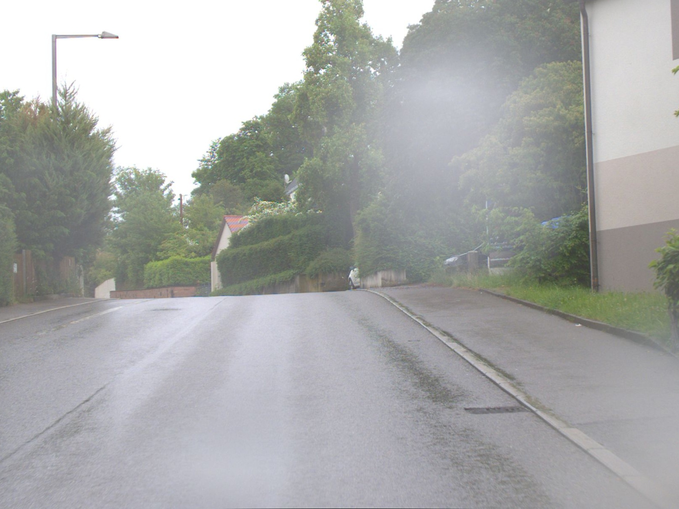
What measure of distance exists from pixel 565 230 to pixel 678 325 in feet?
41.4

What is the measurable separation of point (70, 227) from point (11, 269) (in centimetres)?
614

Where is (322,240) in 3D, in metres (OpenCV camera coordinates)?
(-0.88, -0.74, 74.65)

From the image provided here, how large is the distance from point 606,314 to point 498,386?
6788mm

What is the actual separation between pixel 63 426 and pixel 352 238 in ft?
209

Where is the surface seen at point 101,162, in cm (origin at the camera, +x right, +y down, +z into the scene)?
(-672, -258, 4110)

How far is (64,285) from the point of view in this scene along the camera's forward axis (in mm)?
41835

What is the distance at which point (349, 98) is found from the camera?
241ft

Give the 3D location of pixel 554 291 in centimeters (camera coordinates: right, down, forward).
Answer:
(426, 73, 2879)

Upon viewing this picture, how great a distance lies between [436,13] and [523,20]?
2.71 m

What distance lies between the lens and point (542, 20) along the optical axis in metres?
40.3

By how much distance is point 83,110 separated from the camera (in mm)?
41497

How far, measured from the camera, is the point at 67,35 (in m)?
44.7

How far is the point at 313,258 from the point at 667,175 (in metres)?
50.4

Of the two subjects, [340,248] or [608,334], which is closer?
[608,334]

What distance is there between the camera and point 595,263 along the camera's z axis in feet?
98.2

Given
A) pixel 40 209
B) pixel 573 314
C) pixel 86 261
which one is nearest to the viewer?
pixel 573 314

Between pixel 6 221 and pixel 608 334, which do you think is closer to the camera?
pixel 608 334

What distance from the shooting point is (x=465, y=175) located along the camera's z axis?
39629 mm

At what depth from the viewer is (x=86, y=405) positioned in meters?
13.3

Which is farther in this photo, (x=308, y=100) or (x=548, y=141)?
(x=308, y=100)

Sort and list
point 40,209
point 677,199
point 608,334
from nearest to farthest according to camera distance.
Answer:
point 608,334 → point 677,199 → point 40,209

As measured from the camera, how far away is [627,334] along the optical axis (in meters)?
18.6
